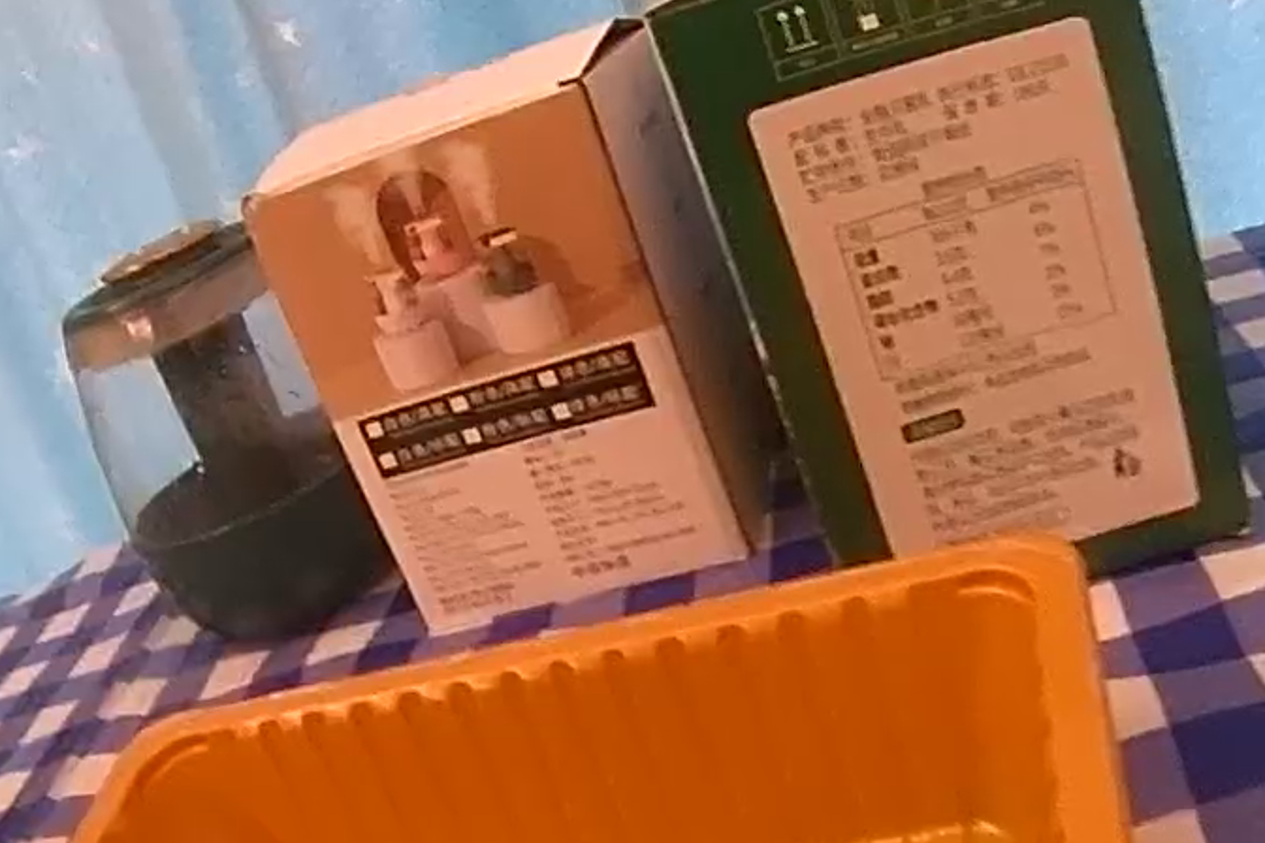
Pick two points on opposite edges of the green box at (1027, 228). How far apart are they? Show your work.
True size ≈ 12.5 cm
Endpoints: (746, 297), (1183, 191)
Size in the image = √((1183 - 746)² + (297 - 191)²) = 450 px
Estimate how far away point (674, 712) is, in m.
0.350
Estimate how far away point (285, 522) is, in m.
0.546
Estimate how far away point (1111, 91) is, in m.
0.357
